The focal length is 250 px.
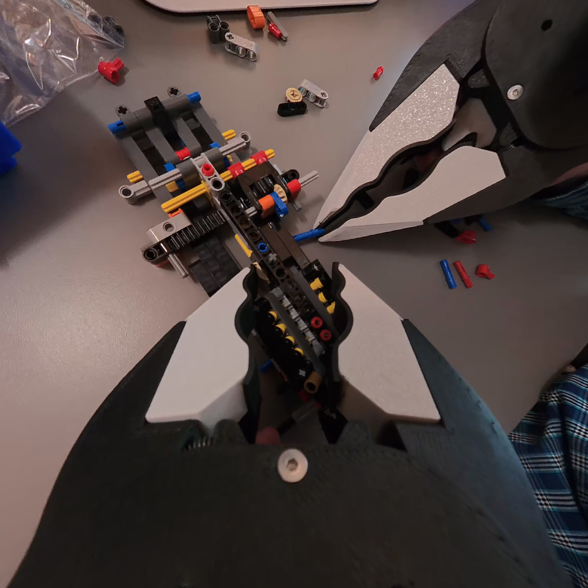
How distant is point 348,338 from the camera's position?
0.276 ft

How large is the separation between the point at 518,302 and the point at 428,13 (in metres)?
0.303

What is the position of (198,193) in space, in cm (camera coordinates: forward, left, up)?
(13.4, 5.2, 5.5)

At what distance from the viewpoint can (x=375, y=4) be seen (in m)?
0.234

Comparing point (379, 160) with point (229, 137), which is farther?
point (229, 137)

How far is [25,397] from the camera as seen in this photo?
0.392 ft

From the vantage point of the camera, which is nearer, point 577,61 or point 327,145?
point 577,61

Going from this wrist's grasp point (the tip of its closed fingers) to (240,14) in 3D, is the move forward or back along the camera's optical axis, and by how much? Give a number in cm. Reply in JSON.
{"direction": "forward", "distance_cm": 4.0}

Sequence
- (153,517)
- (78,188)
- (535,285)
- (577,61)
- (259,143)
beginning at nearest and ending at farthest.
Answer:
(153,517) < (577,61) < (78,188) < (259,143) < (535,285)

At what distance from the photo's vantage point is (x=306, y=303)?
0.131 metres

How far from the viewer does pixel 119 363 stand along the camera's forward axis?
0.433 feet

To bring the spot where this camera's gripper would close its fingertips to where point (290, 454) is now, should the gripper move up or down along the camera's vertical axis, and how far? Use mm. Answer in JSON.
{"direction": "down", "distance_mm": 49}

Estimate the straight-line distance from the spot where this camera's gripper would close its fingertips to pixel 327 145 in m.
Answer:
0.111

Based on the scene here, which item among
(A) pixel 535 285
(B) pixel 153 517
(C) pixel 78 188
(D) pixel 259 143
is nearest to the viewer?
(B) pixel 153 517

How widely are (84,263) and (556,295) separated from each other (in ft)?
1.219

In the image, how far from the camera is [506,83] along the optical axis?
4.38 inches

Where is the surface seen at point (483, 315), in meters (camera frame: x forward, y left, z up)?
(0.203, -0.156, -0.018)

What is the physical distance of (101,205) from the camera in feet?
0.469

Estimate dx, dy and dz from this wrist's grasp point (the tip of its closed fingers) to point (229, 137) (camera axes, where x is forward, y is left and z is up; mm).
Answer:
(11, 42, 87)

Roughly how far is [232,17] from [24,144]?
6.80 inches

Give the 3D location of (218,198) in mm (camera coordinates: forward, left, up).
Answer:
(133, 41, 51)

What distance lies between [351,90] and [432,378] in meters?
0.239

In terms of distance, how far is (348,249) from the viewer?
0.594ft

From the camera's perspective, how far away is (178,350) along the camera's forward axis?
80 millimetres

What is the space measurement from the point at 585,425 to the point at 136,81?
379mm

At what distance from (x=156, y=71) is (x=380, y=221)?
18.0 cm

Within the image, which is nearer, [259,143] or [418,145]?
[418,145]
